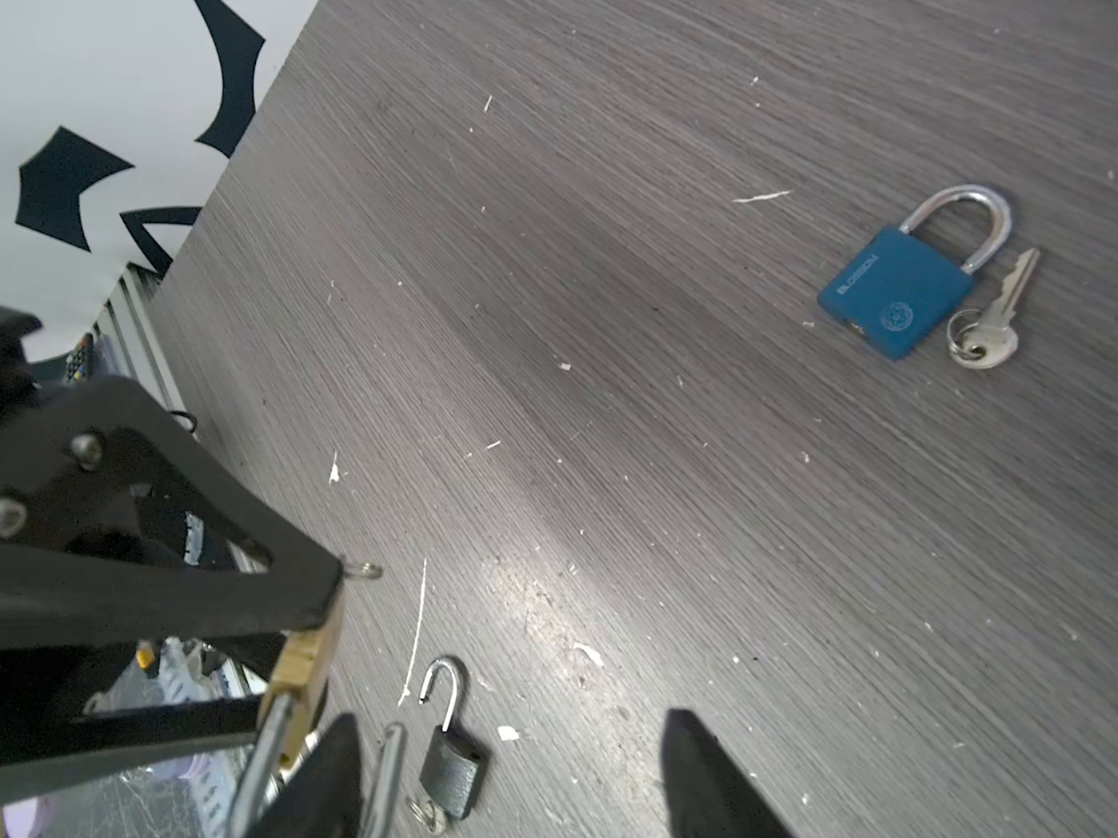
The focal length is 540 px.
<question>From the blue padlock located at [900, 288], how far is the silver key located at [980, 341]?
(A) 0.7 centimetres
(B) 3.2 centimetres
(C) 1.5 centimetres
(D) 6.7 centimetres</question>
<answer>B</answer>
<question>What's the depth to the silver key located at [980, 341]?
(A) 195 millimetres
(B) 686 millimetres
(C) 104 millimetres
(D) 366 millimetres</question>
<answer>A</answer>
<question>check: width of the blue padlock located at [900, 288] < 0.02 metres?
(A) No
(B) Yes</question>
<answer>A</answer>
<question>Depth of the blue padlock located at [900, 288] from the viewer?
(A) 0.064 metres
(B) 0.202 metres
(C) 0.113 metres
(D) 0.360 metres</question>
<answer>B</answer>
